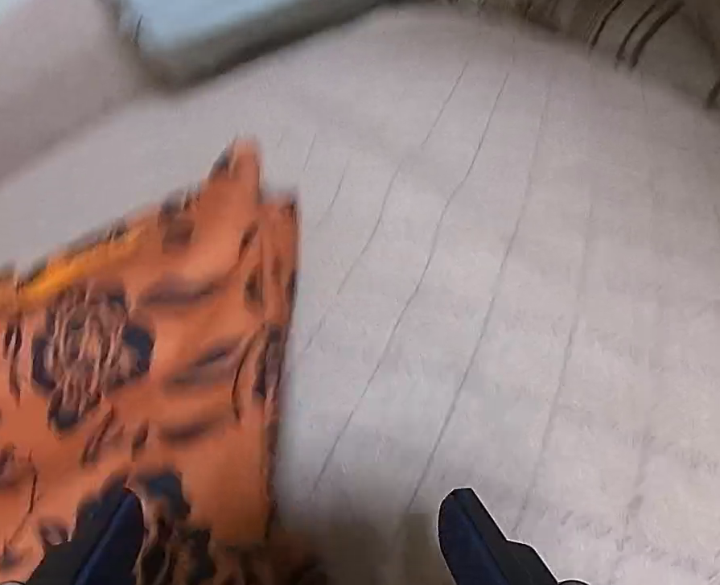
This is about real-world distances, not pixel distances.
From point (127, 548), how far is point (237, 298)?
0.116 metres

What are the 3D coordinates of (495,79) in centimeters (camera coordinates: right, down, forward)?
(9.4, -14.3, 30.4)

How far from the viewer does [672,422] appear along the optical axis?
14.3 centimetres

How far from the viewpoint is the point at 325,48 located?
405 mm

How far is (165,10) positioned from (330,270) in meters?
0.325

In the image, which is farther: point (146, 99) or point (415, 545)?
point (146, 99)

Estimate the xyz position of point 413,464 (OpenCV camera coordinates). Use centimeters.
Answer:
(1.9, 5.7, 15.9)

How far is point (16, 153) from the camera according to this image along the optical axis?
1.661ft

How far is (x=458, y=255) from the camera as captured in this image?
213 mm

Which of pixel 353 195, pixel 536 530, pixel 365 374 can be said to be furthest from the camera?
pixel 353 195

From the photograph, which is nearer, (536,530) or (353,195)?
(536,530)

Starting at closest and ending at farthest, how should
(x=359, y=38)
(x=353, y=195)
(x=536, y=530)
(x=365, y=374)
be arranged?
(x=536, y=530) < (x=365, y=374) < (x=353, y=195) < (x=359, y=38)

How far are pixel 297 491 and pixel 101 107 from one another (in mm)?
533

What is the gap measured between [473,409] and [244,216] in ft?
0.438

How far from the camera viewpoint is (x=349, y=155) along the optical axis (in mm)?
282

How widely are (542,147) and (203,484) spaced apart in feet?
0.751

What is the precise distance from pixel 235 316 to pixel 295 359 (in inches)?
1.20

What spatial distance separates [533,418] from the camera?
0.522 feet

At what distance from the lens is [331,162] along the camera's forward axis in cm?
28.2

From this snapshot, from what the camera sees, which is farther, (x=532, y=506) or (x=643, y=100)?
(x=643, y=100)

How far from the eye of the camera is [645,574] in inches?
4.54

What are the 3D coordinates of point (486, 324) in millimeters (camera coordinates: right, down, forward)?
(49, 12, 187)

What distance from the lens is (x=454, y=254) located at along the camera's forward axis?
0.214 meters
